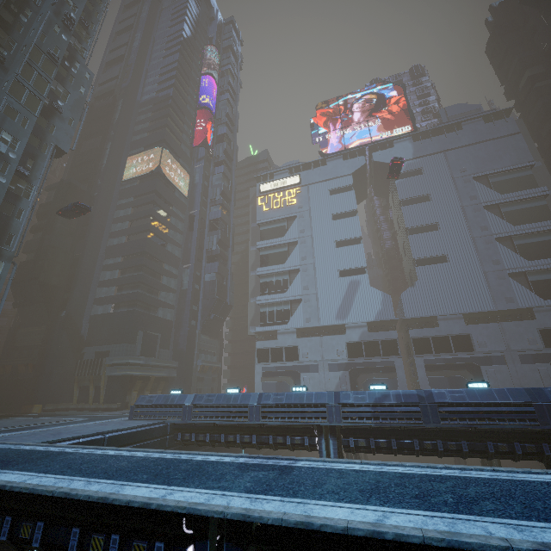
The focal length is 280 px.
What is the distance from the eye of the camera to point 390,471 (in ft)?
26.8

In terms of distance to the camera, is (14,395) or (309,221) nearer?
(14,395)

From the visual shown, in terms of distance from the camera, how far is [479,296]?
135ft

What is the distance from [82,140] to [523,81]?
88143mm

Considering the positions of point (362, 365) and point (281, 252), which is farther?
point (281, 252)

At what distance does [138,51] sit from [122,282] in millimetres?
57111

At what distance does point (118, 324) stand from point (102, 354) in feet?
14.9

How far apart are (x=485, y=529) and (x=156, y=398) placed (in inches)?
993

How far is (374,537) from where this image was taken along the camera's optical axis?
4.83 m

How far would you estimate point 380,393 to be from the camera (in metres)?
19.1

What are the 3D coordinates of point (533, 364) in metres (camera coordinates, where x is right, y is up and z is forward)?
(34.16, -11.81, 36.50)

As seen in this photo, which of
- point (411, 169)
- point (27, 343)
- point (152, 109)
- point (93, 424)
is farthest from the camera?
point (152, 109)

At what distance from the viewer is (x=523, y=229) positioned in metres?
42.4

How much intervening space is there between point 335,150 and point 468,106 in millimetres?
27700

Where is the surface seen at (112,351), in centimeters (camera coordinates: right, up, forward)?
(-2254, -1053, 3806)

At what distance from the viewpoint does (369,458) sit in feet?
192

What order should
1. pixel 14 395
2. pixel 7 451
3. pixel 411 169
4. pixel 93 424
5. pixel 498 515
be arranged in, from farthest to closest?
pixel 411 169 > pixel 14 395 > pixel 93 424 > pixel 7 451 > pixel 498 515

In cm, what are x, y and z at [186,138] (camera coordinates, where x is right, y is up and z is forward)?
(-1954, 3011, 6041)

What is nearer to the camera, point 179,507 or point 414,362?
point 179,507

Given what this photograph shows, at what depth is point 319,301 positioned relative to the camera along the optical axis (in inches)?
1930

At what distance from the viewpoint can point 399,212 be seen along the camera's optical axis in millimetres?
52312

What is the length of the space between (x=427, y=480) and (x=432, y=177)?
2148 inches

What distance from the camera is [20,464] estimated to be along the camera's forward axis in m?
10.0
